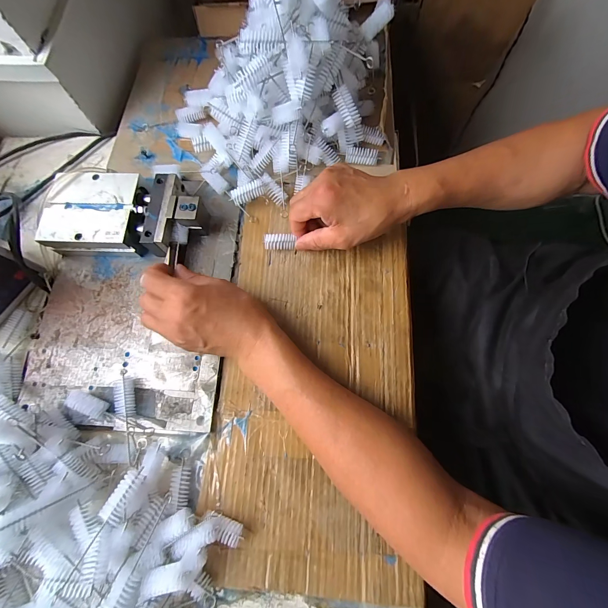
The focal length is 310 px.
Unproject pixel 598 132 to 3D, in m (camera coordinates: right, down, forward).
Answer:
(0.295, -0.172, 0.309)

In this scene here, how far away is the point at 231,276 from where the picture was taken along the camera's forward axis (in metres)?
0.38

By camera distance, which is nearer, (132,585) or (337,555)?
(132,585)

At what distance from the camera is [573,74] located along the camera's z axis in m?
0.74

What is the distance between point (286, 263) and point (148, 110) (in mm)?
342

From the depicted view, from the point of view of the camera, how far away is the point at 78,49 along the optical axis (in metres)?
0.60

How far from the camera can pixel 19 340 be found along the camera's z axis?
1.240ft

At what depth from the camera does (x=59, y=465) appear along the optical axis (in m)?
0.30

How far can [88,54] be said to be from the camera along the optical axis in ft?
2.00

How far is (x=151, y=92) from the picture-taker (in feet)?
1.59

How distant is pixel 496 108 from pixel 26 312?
3.547 ft

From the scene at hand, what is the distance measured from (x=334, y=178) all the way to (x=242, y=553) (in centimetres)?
37.9

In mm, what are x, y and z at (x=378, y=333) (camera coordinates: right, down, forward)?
(85, 34, 353)

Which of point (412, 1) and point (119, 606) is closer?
point (119, 606)

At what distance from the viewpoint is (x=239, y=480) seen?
316 mm

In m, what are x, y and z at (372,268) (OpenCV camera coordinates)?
(0.084, -0.044, 0.378)

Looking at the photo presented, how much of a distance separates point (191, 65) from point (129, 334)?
0.44m

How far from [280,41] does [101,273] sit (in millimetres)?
335

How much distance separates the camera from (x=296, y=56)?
0.30m

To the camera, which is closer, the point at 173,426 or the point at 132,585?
the point at 132,585

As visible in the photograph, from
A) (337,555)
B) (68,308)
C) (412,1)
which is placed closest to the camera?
(337,555)

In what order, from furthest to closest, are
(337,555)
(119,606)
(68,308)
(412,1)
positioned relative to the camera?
(412,1)
(68,308)
(337,555)
(119,606)

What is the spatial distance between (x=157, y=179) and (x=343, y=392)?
0.33 meters
